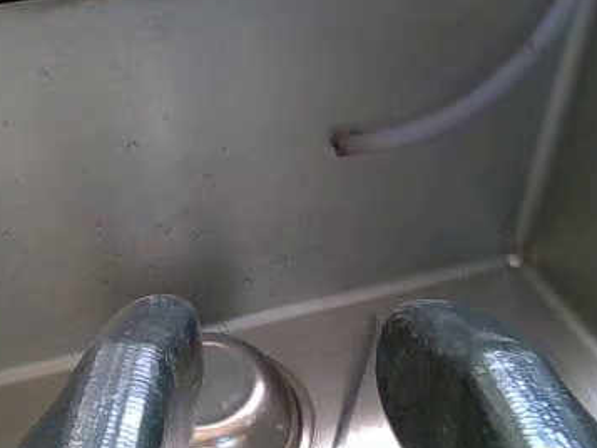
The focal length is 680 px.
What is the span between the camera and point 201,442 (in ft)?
1.093

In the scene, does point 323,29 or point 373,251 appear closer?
point 323,29

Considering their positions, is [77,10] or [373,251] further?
[373,251]

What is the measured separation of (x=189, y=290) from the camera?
16.21 inches

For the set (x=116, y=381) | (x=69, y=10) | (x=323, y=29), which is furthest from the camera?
(x=323, y=29)

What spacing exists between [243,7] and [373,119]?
101 millimetres

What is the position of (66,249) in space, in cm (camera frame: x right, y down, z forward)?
(-13.1, 1.5, 36.6)

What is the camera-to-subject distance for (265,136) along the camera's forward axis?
0.368 meters

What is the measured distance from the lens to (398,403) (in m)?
0.095

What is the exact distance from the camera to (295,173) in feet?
1.274

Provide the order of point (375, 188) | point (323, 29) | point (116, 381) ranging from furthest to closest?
point (375, 188)
point (323, 29)
point (116, 381)

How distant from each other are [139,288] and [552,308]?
0.878 feet

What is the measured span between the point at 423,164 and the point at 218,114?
0.134 meters

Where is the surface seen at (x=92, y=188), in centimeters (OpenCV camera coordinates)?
(-11.0, -1.9, 35.2)

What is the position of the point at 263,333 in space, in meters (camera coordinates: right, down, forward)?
(-0.024, 0.072, 0.434)

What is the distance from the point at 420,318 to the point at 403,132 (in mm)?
315

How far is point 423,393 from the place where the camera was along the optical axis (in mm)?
84

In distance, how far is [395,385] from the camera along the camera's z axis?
96mm

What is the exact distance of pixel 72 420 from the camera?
0.063 metres

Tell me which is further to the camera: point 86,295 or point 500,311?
point 500,311

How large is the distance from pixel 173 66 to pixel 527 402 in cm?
29.2

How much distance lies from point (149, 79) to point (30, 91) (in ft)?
0.185

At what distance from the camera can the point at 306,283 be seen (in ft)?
1.440
